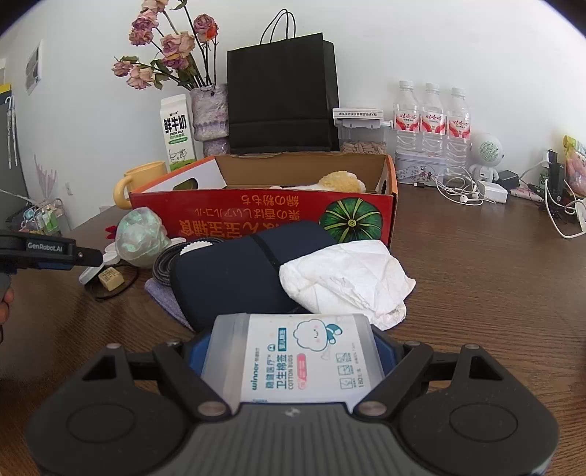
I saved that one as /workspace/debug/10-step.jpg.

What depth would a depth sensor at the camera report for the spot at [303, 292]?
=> 17.8cm
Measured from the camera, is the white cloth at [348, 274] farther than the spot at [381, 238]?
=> no
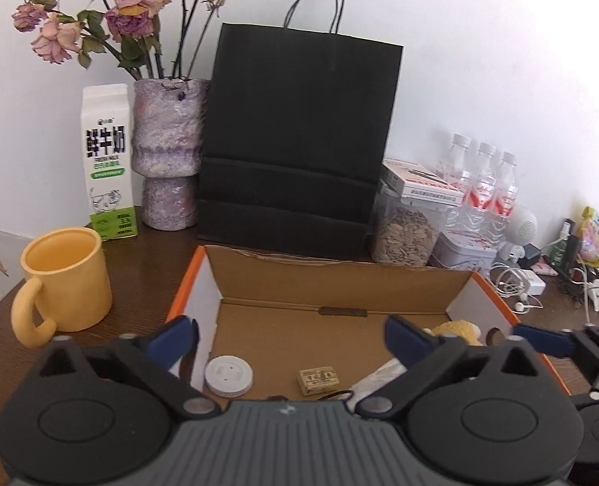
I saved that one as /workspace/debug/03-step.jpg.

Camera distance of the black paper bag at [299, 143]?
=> 39.7cm
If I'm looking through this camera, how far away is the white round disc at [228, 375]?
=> 23.2cm
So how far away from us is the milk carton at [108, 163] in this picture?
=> 35.2cm
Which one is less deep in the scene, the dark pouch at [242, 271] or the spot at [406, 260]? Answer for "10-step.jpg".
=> the dark pouch at [242, 271]
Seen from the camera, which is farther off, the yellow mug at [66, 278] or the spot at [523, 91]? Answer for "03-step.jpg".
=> the spot at [523, 91]
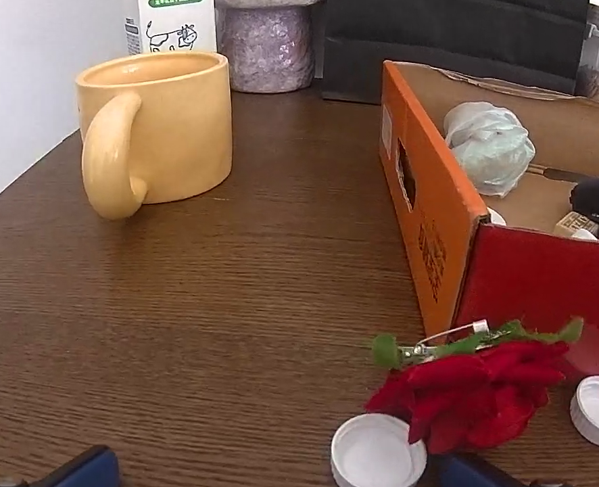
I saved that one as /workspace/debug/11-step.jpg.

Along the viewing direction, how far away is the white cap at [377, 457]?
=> 14.1cm
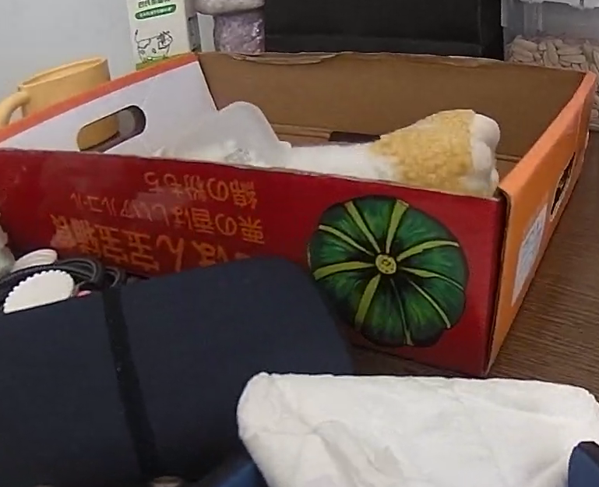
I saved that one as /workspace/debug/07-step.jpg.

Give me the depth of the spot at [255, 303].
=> 18.5cm
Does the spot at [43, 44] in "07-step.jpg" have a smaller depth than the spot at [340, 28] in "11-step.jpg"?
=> no
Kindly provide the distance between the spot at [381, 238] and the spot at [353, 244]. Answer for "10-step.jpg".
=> 3.7cm
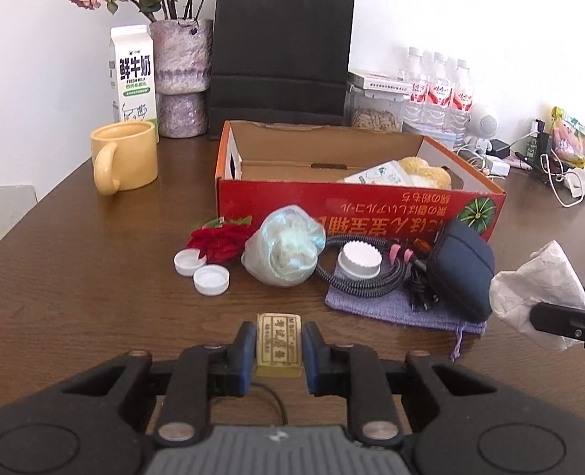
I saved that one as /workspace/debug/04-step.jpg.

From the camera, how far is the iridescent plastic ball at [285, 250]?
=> 26.4cm
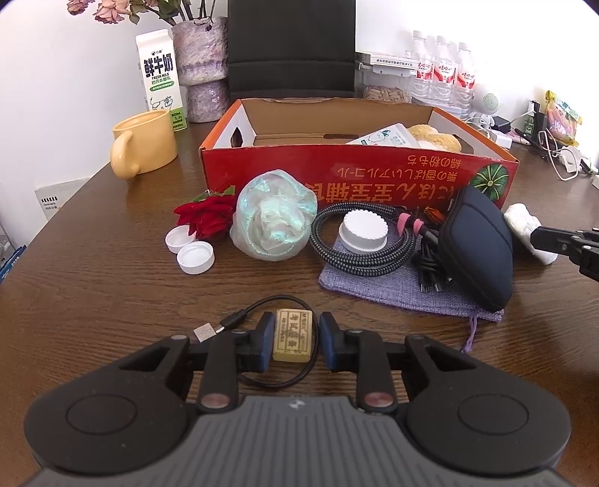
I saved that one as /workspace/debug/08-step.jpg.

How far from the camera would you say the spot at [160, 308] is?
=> 18.2cm
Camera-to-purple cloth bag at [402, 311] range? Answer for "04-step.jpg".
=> 27.5cm
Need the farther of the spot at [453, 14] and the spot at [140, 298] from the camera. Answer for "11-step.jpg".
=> the spot at [453, 14]
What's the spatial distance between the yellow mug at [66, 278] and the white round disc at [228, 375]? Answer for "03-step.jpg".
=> 17.2cm
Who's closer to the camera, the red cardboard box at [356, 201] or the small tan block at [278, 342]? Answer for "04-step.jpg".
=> the small tan block
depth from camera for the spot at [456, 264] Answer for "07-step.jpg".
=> 17.6cm
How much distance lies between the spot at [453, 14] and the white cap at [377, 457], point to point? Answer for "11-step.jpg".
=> 43.1cm
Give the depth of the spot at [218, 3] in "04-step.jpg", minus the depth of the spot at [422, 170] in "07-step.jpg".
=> 27.5cm
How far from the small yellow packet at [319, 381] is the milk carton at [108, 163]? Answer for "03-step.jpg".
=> 38.2cm
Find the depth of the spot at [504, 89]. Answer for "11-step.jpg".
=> 33.3cm
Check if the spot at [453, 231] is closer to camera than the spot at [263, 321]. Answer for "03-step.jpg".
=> no
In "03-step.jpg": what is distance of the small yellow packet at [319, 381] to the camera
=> 23.9cm
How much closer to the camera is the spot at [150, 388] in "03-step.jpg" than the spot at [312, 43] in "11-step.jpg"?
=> 44.3cm
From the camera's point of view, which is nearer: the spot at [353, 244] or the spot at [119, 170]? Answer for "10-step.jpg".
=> the spot at [353, 244]
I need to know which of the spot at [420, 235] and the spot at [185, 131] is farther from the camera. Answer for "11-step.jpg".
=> the spot at [185, 131]
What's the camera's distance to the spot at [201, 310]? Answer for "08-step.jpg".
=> 18.2cm
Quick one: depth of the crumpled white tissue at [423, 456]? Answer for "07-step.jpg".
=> 11.9cm
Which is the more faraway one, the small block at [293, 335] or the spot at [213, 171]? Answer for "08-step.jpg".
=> the spot at [213, 171]
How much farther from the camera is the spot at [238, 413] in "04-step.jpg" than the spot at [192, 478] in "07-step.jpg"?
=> 3.4cm
